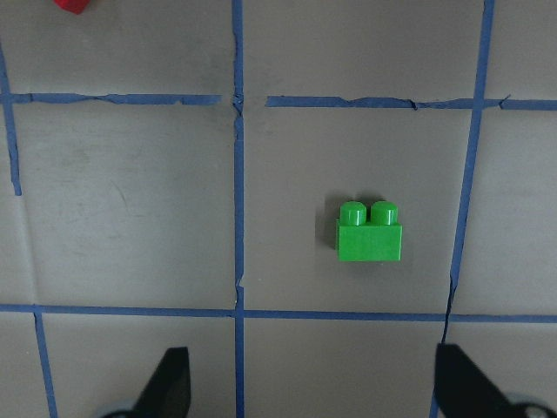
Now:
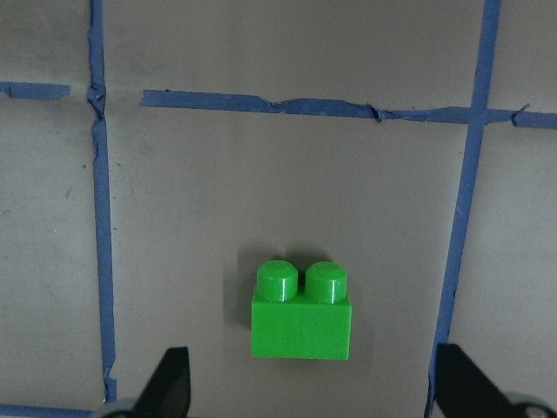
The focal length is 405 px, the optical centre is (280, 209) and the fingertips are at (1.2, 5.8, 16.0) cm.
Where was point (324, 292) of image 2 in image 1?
[384, 217]
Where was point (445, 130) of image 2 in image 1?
[457, 113]
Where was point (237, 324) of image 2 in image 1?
[323, 245]
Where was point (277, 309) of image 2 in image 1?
[355, 229]
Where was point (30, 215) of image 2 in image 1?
[191, 180]
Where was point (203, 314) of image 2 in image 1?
[301, 240]
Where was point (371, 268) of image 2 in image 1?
[411, 204]
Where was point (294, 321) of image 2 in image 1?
[366, 237]
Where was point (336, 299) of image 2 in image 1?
[391, 222]
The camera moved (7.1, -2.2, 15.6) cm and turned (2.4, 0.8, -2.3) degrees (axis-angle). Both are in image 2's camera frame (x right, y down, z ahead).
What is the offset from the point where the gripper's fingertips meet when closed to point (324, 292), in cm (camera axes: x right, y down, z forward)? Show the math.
Match in image 1: (384, 217)
Lens distortion: small
Without the rotation = (384, 217) rotated by (-2.4, -0.8, 2.3) degrees = (377, 238)
Parallax in y = 238 - 292 = -54 px
Pixels from centre = 238 - 209 = 29 px
Depth = (focal length * move down - pixels from centre * move ahead) / parallax = (405 * (-2.2) - 29 * 15.6) / (-54) = (-891 - 452.4) / (-54) = -1343.4 / (-54) = 24.9 cm
Right of the camera = (x - centre x) * depth / focal length = (324 - 280) * 24.9 / 405 = 2.7 cm
Down from the camera = (y - centre y) * depth / focal length = (292 - 209) * 24.9 / 405 = 5.1 cm
From the fingertips = (right, down, depth) - fingertips = (2.7, 5.1, 24.9) - (1.2, 5.8, 16.0) = (1.5, -0.7, 8.9) cm
Between the fingers? no
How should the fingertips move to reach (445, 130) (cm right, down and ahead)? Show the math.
Match in image 1: (457, 113)
Lens distortion: small
Without the rotation = (457, 113) rotated by (-2.4, -0.8, 2.3) degrees = (452, 138)
Parallax in y = 138 - 130 = 8 px, too small to triangulate
Estimated depth: about 25.6 cm
Right of the camera = (x - centre x) * depth / focal length = (445 - 280) * 25.6 / 405 = 10.4 cm
Down from the camera = (y - centre y) * depth / focal length = (130 - 209) * 25.6 / 405 = -5.0 cm
From the fingertips = (right, down, depth) - fingertips = (10.4, -5.0, 25.6) - (1.2, 5.8, 16.0) = (9.2, -10.8, 9.6) cm
Between the fingers? no
